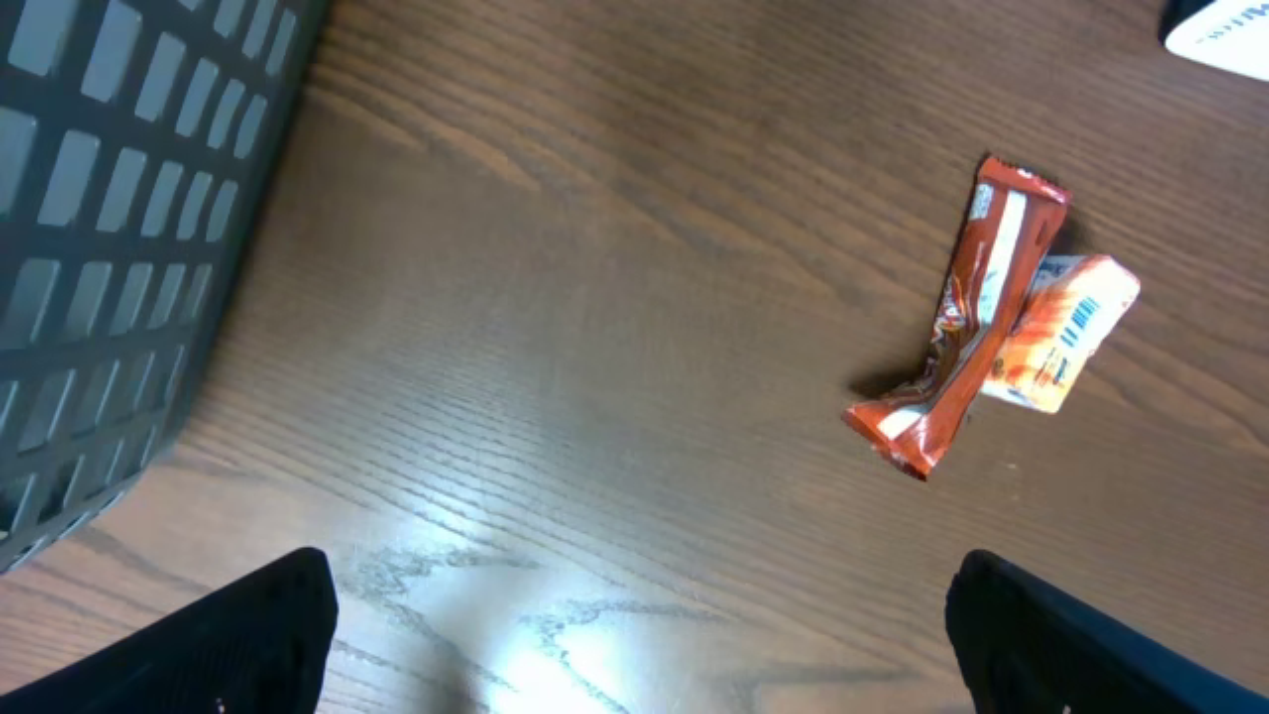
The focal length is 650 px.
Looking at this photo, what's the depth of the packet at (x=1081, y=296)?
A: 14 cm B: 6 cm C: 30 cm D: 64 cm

C

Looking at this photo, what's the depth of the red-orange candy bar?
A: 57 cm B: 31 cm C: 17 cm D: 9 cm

B

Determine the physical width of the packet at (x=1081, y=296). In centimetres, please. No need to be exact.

3 cm.

